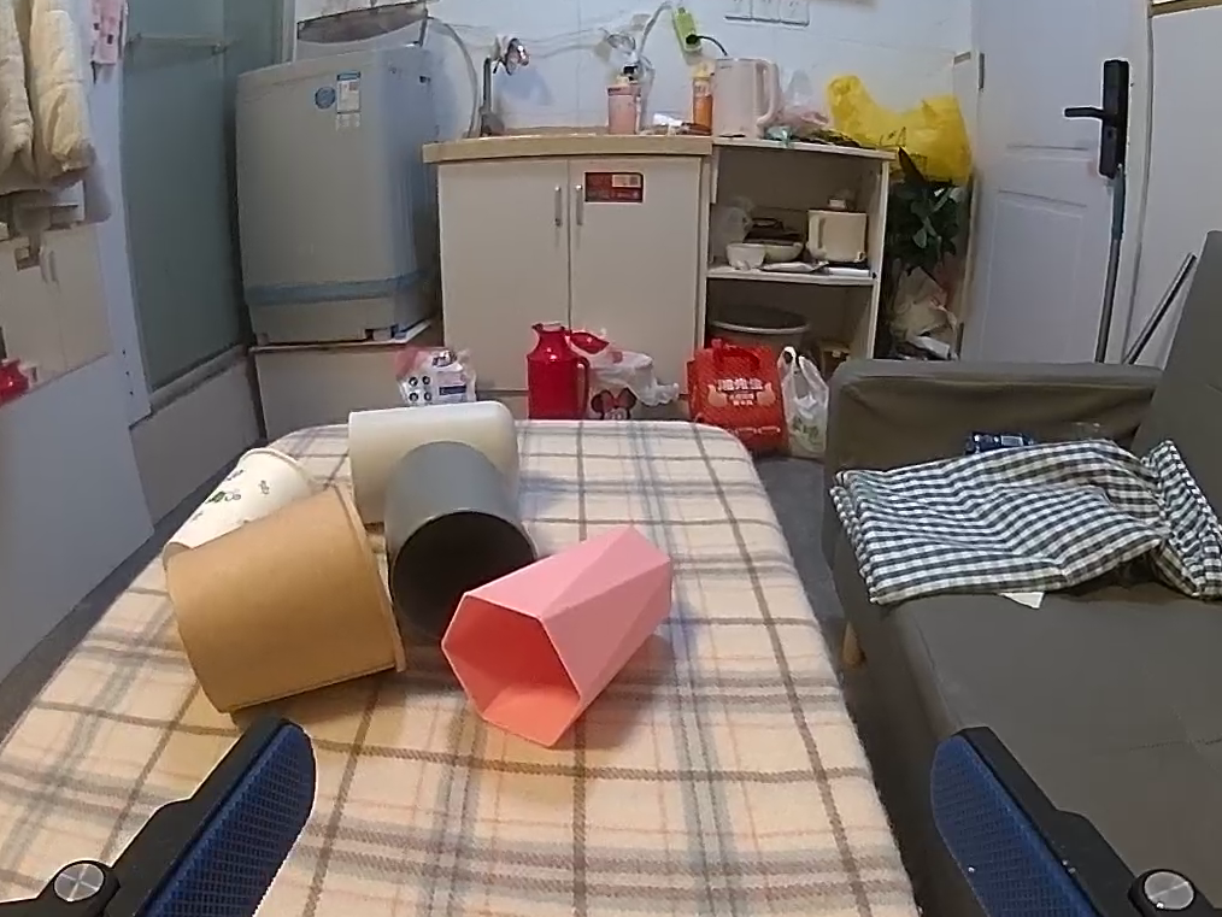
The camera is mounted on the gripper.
- After swapping the pink hexagonal cup near (536, 646) with the white cup near (268, 482), is the white cup near (268, 482) on the right or left side of the pink hexagonal cup near (536, 646), as seen by the camera?
= right
- Along the image's horizontal, which way should someone push the white cup near (268, 482) to move it toward the pink hexagonal cup near (536, 646), left or right?
= right
